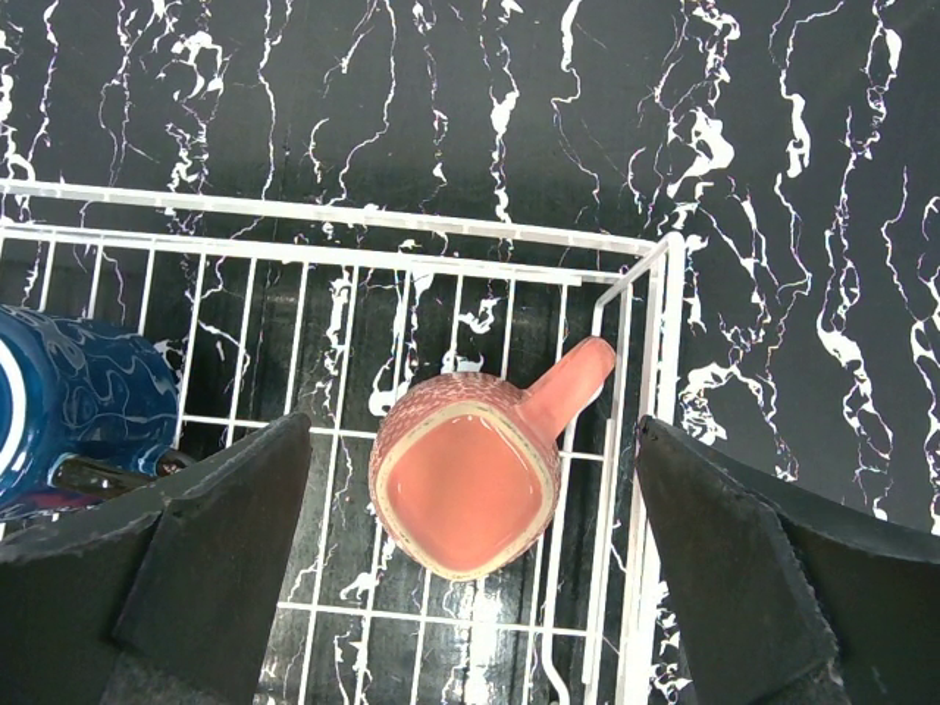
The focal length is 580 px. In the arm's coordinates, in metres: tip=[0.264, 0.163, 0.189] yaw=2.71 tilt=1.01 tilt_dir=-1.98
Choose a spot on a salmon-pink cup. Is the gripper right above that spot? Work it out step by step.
Salmon-pink cup: at (467, 473)
Where the gripper would land: (473, 434)
Offset right in the image ≈ -0.002 m
Offset up in the image ≈ -0.012 m
Image right, in the arm's axes = (cos(yaw), sin(yaw)) = (cos(2.71), sin(2.71)) = (-0.908, 0.418)
Image up, in the arm's axes = (-sin(yaw), cos(yaw)) = (-0.418, -0.908)
Move = offset right × image right + offset up × image up = -0.002 × (-0.908, 0.418) + (-0.012) × (-0.418, -0.908) = (0.007, 0.010) m
New position = tip + move = (0.264, 0.163) + (0.007, 0.010) = (0.271, 0.173) m
Distance to move = √(0.007² + 0.010²) = 0.012 m
Lined up (within 0.02 m)? 0.012 < 0.02, so yes
